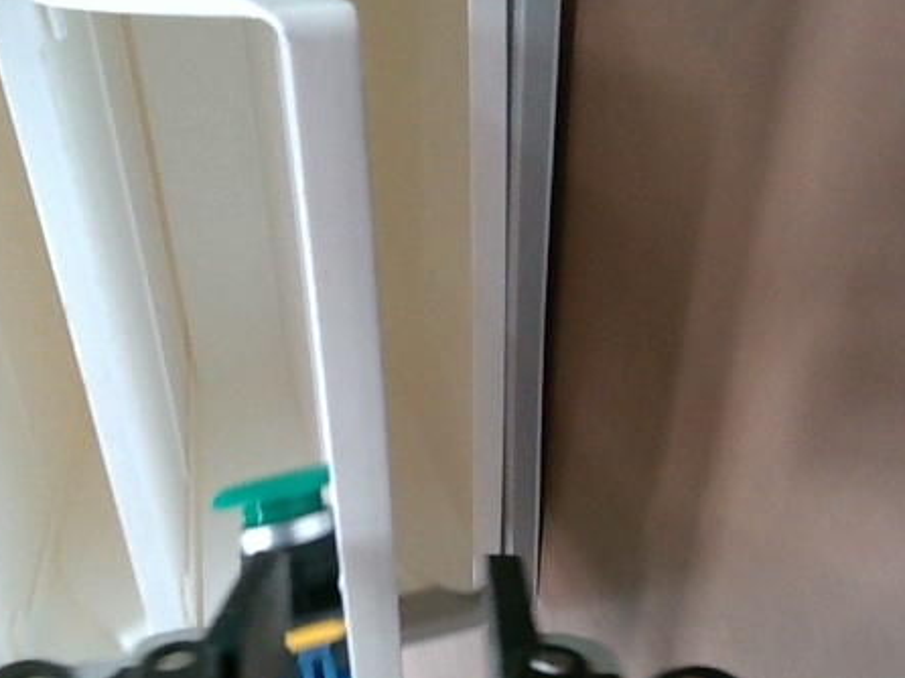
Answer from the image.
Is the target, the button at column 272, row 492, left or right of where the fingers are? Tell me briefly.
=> Left, as far as I can tell.
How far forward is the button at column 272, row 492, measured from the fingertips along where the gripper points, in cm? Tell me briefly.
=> Approx. 6 cm.
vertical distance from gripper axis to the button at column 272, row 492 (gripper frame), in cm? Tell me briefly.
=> About 1 cm up.
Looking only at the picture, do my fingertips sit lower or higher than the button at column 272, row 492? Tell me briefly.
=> The fingertips are lower in the picture.
